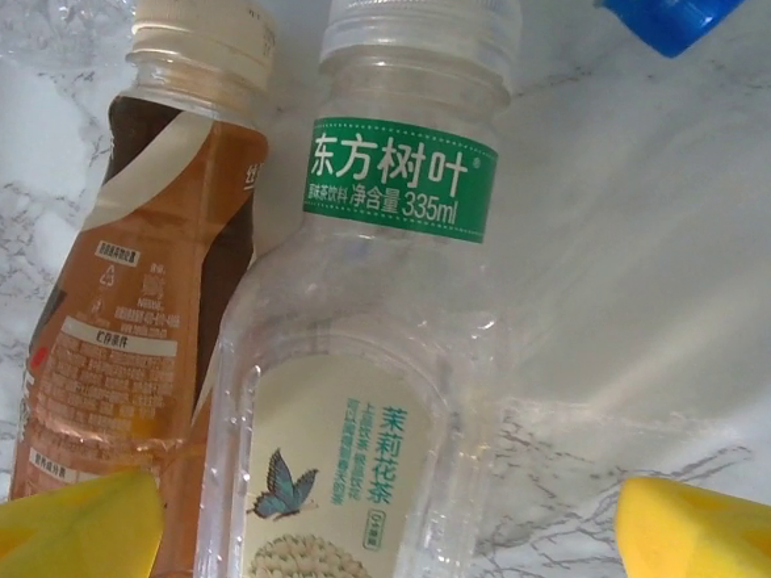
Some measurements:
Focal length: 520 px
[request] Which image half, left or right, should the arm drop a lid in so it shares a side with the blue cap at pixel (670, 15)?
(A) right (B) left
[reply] A
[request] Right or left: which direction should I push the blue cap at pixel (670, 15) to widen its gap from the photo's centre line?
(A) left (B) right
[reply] B
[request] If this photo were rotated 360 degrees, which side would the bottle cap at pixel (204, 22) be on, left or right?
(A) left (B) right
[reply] A
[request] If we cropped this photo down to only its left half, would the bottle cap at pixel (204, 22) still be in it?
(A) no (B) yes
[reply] B
